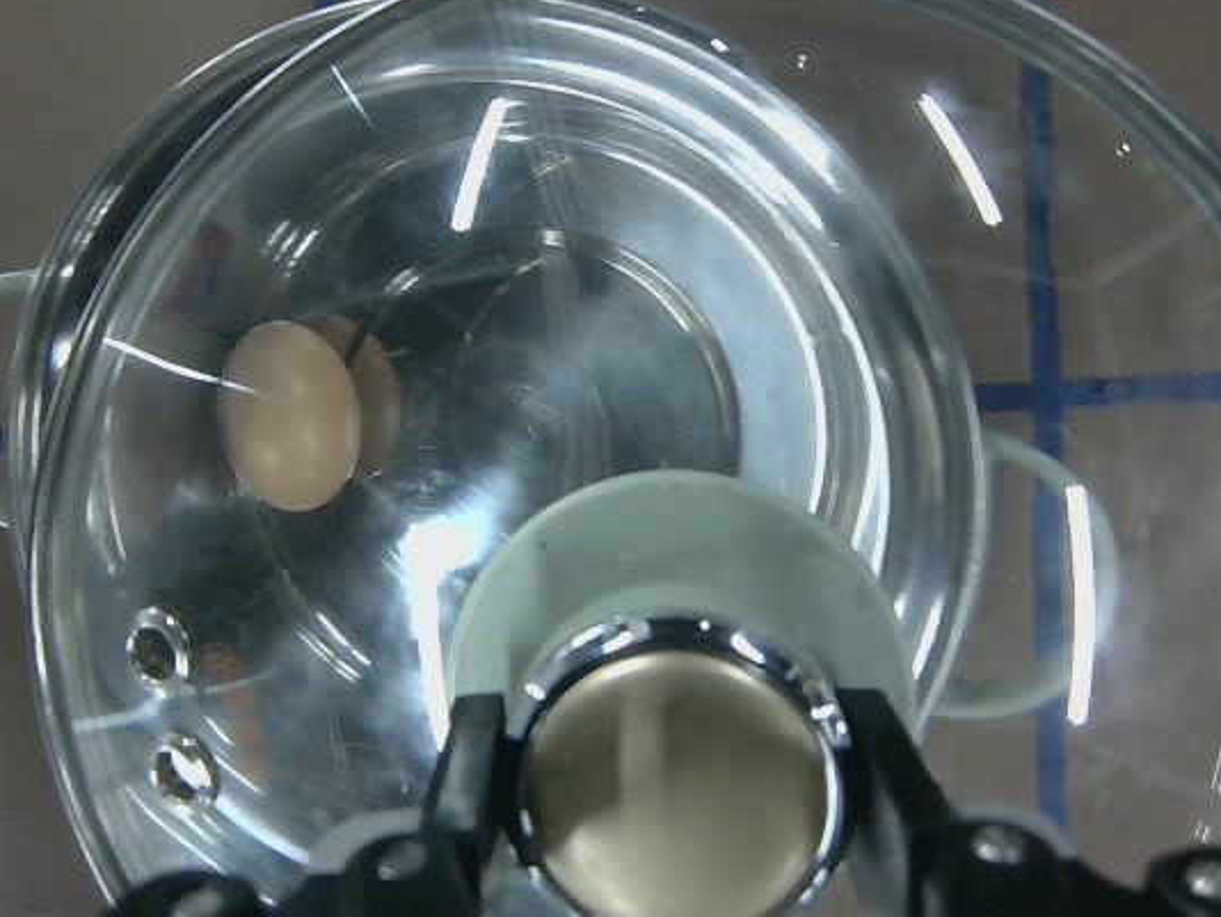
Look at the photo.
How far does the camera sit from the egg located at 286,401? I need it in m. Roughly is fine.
around 0.25 m
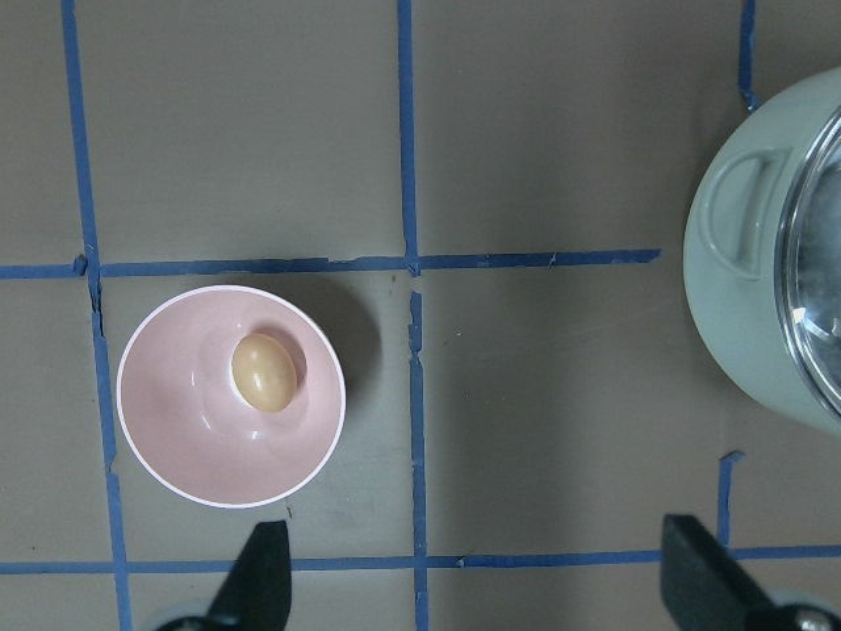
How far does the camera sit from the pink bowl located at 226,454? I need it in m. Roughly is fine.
around 0.45 m
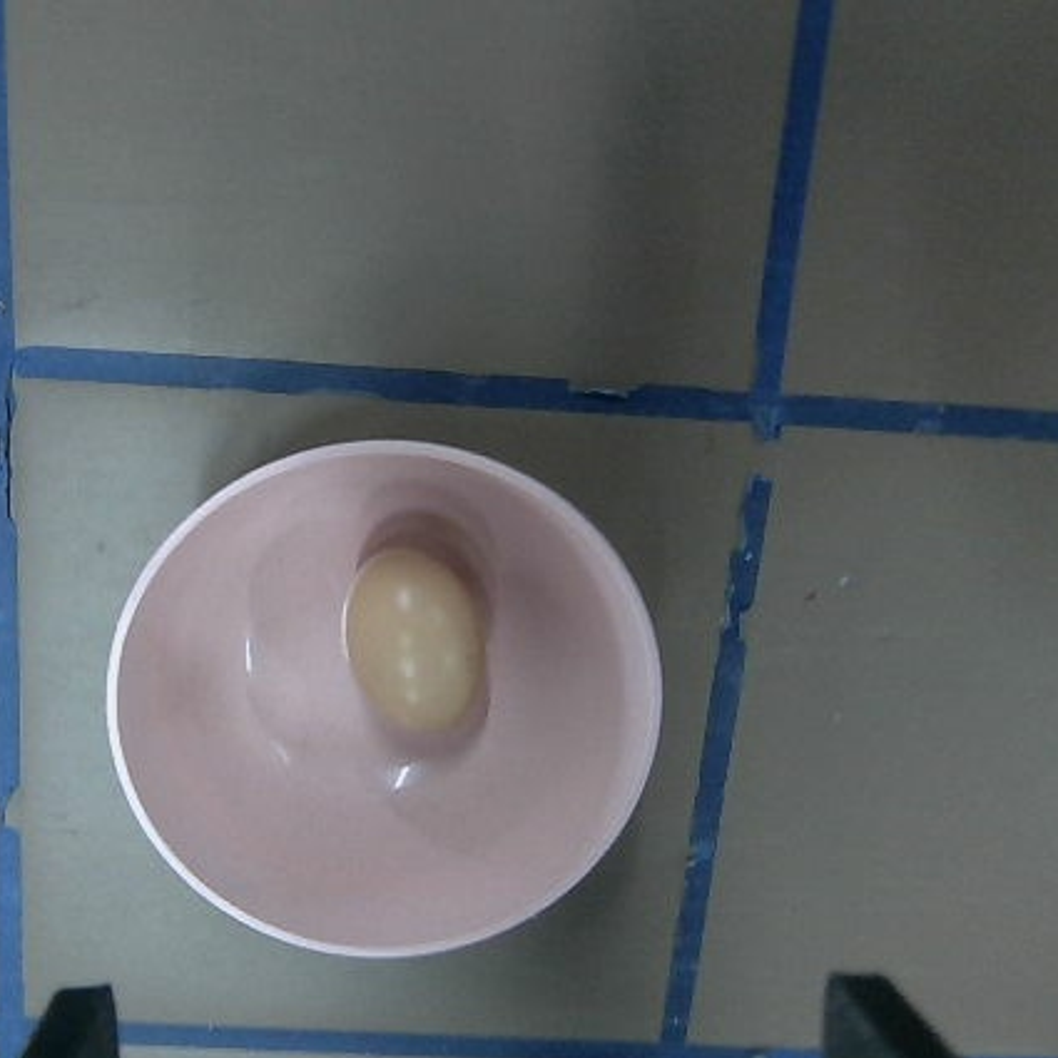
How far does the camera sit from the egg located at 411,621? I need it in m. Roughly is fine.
around 0.34 m
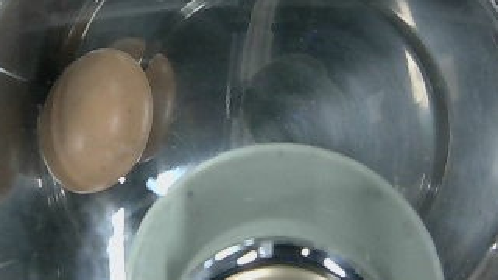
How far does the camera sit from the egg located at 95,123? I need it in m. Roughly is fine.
around 0.27 m
